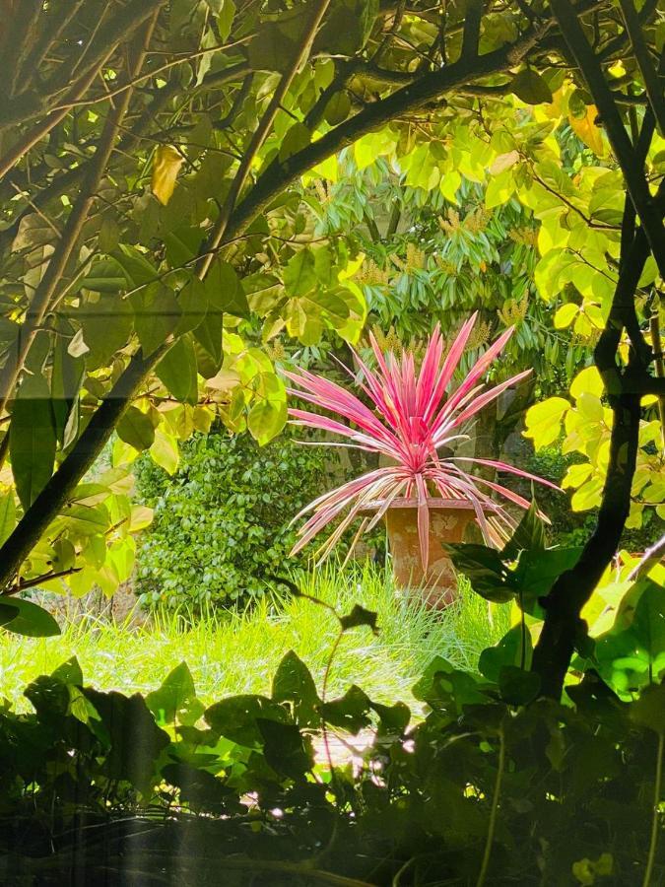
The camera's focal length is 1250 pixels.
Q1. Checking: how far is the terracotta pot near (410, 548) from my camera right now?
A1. 4.77 meters

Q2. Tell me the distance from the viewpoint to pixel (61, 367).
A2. 5.07 meters

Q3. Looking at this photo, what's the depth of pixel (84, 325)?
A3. 5.00 meters

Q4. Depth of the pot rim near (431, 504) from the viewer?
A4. 4.79 meters

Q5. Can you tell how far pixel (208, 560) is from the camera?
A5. 5.00 meters

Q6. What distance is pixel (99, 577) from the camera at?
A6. 5.22 meters

